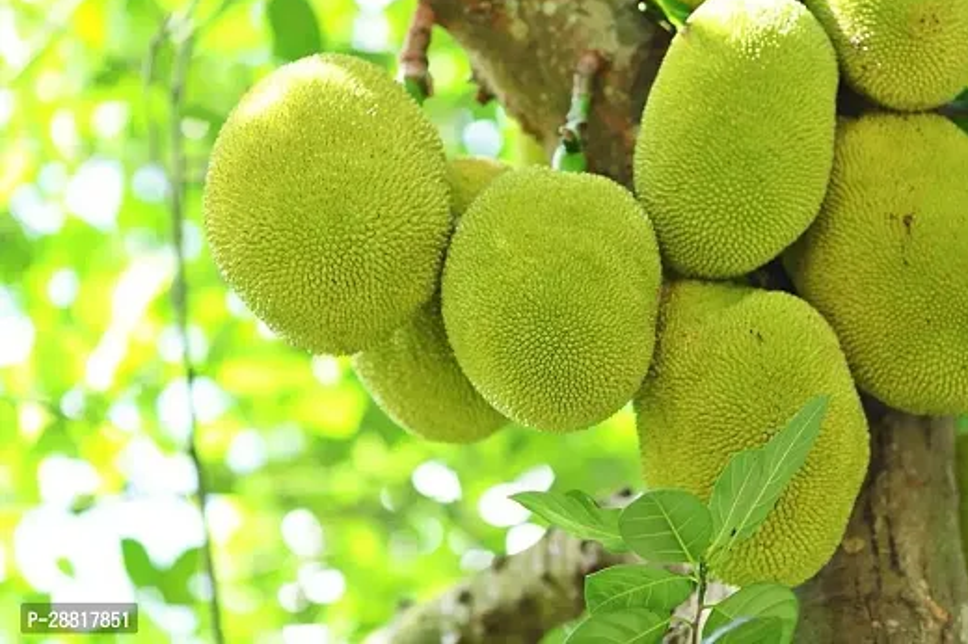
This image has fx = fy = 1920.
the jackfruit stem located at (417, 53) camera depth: 2.13 m.
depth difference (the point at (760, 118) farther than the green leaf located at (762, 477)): 0.26 m.
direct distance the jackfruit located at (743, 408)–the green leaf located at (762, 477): 0.22 m.
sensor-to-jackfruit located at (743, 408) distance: 1.85 m.
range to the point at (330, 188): 1.85 m.
